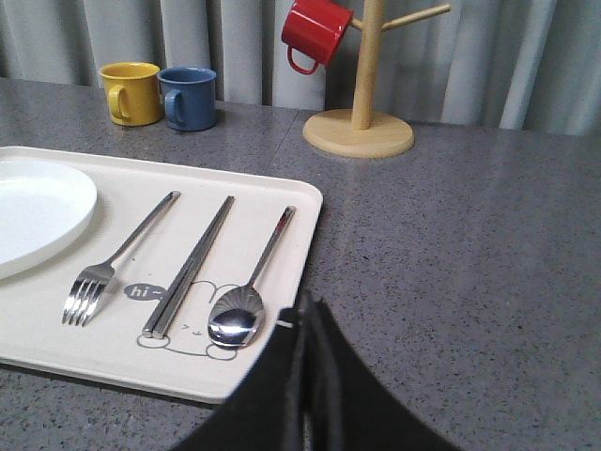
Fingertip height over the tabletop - 15.1cm
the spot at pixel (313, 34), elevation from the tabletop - 12.8cm
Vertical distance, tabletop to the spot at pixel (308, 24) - 13.8cm
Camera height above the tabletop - 24.0cm
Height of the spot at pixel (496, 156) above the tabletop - 0.0cm
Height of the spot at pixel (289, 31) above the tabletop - 12.7cm
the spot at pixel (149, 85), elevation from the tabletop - 5.1cm
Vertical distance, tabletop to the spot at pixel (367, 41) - 12.2cm
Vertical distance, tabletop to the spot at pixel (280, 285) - 0.0cm
